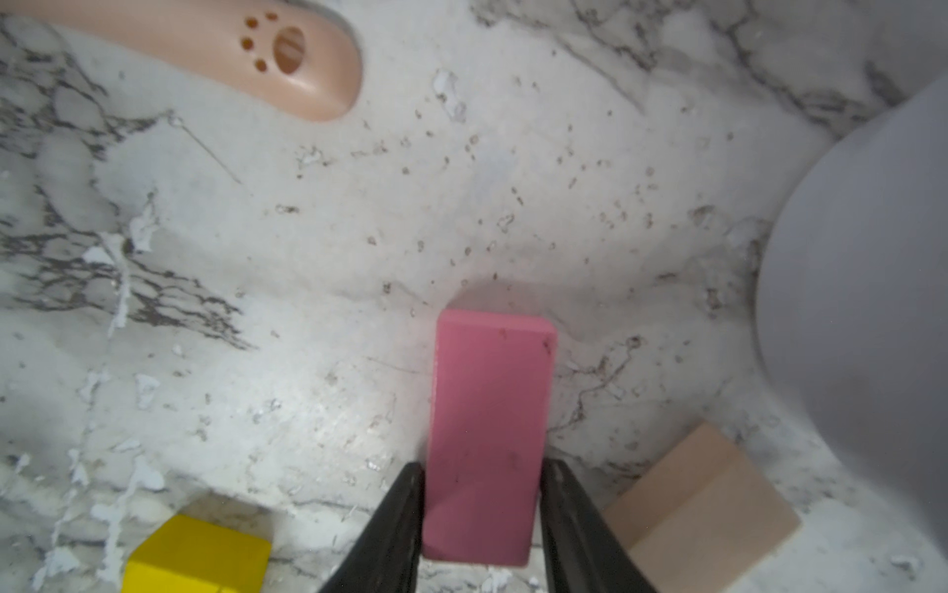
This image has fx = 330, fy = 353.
If an object at the centre and the yellow rectangular block near (x=195, y=557) were listed from left to right, would the yellow rectangular block near (x=195, y=557) be listed before or after the centre object? -> before
After a 180-degree roll of the camera about its lens axis, is the yellow rectangular block near (x=195, y=557) pictured to the right or left of the pink block near (x=495, y=353)? -> right
